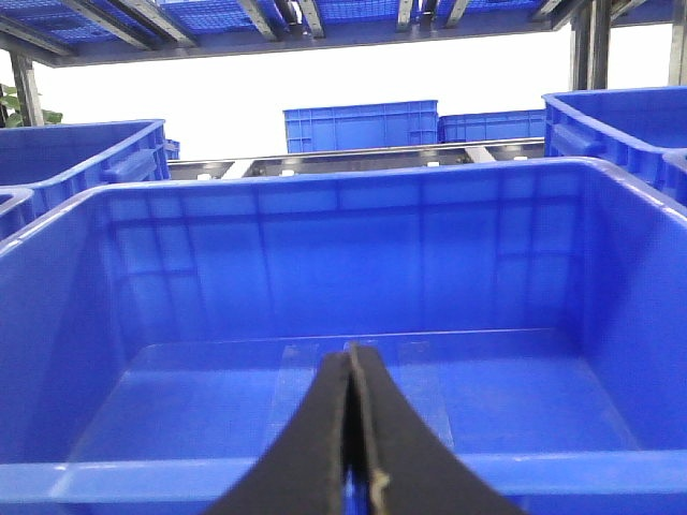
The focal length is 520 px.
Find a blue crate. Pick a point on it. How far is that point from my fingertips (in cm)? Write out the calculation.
Where the fingertips would meet: at (350, 388), depth: about 11.7 cm
Blue crate: at (399, 123), depth: about 133.1 cm
Forward = object depth - fingertip depth = 133.1 - 11.7 = 121.4 cm
Right of the fingertips: about 13.2 cm
Down from the fingertips: about -34.1 cm
Distance = sqrt(forward^2 + right^2 + down^2) = sqrt(121.4^2 + 13.2^2 + (-34.1)^2) = 126.8 cm
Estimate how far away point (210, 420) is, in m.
0.401
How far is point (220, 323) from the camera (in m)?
0.480
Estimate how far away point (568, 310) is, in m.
0.454
